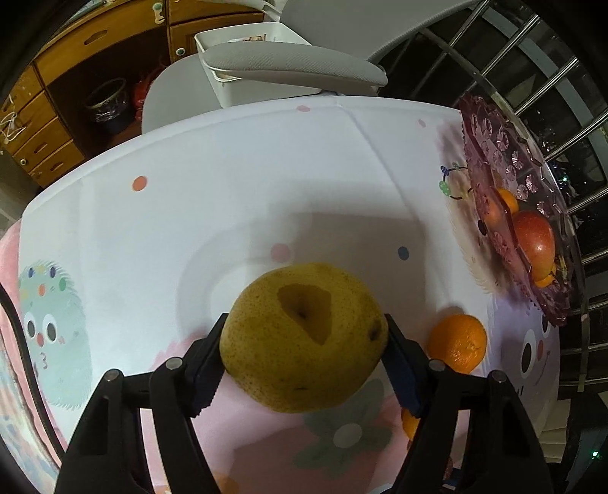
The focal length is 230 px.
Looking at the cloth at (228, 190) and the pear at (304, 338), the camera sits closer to the pear.
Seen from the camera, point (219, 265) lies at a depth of 13.4 centimeters.
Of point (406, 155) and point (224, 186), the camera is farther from point (406, 155).
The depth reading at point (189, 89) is 40.0 centimeters.
